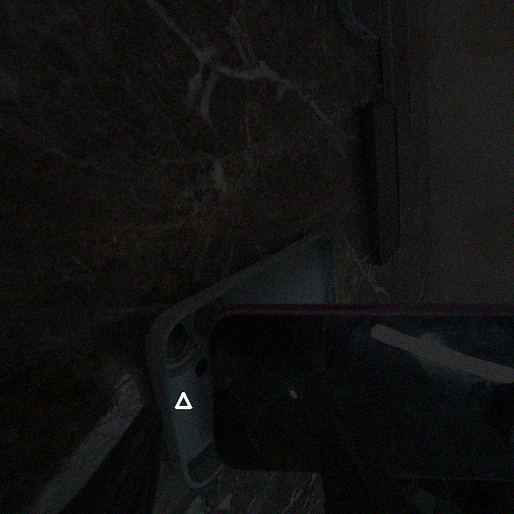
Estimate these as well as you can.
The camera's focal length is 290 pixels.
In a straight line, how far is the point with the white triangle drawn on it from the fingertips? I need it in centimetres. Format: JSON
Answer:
{"result_cm": 3.7}
